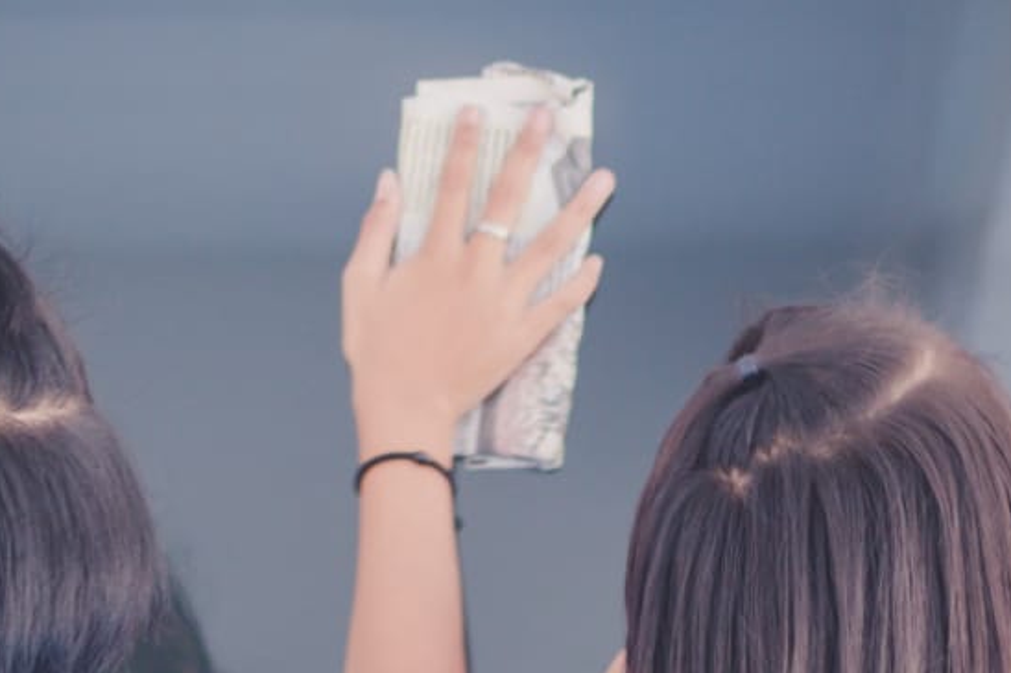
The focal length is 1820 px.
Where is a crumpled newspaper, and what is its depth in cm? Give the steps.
Location: (552, 187)
Endpoints: (495, 63), (528, 465)
Size in the image = sqrt((528 - 495)^2 + (465 - 63)^2) = 403 px
Real size ≈ 18.8 cm
Distance from the camera = focal length * real size / size in the image = 1820 * 18.8 / 403 = 84.9 cm
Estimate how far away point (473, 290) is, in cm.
82.7
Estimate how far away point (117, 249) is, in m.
0.869
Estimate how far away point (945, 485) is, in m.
0.651
